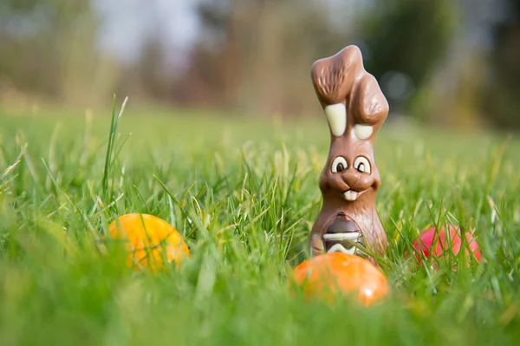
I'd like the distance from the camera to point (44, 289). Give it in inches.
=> Approximately 18.8 in.
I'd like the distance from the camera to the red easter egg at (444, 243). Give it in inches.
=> Approximately 23.2 in.
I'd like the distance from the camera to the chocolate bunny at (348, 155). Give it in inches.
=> Approximately 23.4 in.
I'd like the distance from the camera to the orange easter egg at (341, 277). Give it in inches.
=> Approximately 20.3 in.
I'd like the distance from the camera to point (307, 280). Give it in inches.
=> Approximately 20.2 in.
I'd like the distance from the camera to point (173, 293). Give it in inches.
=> Approximately 19.5 in.
